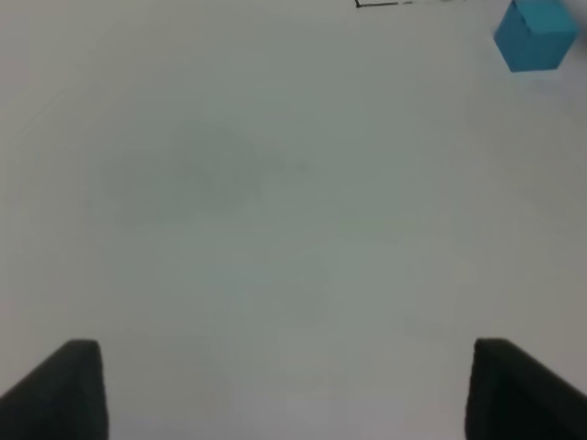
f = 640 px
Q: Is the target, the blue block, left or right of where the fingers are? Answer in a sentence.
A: For alignment with the blue block, the direction of travel is right.
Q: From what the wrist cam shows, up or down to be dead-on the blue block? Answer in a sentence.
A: For the fingers to point right at the blue block, the wrist-cam view says move up.
